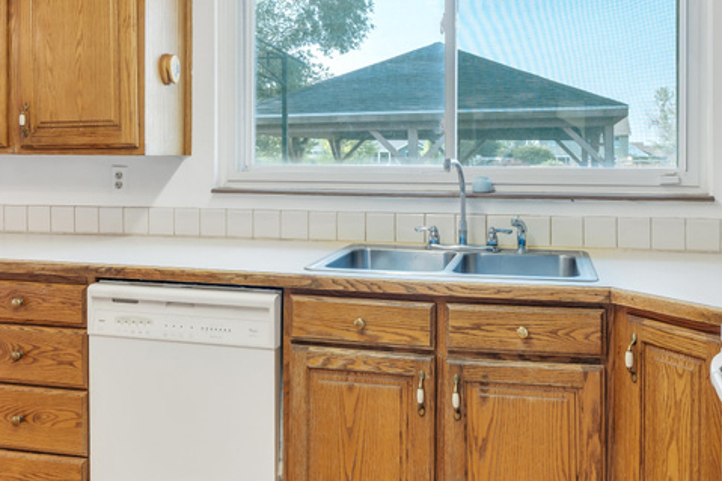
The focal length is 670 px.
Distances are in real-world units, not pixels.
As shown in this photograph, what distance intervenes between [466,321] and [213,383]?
2.56 feet

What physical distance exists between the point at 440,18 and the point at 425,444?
157 cm

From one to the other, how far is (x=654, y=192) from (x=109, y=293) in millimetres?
1860

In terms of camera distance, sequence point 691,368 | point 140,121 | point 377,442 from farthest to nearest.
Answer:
point 140,121 > point 377,442 > point 691,368

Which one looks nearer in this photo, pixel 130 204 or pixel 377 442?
pixel 377 442

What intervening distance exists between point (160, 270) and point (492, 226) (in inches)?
45.2

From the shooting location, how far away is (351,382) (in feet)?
6.46

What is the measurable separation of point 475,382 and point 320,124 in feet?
4.29

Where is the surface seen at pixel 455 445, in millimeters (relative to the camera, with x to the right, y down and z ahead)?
(266, 557, 1902)

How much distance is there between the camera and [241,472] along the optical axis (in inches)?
81.4

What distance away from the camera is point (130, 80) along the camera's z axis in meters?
2.43

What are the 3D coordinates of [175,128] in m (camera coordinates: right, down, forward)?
(-0.74, -0.45, 2.69)

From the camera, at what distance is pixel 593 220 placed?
238 centimetres

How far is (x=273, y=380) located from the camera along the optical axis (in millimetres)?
2012

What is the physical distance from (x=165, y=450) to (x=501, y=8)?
6.30 feet

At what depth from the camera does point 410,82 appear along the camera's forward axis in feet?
8.59

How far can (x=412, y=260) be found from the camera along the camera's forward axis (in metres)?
2.42

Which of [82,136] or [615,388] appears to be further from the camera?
[82,136]

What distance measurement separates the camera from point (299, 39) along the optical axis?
2720 mm

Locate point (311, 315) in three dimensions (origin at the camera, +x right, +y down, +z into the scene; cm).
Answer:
(-14, 21, 198)

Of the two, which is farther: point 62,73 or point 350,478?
point 62,73

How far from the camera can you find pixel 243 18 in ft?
8.96

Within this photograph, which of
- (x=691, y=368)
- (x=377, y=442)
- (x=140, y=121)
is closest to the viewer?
(x=691, y=368)
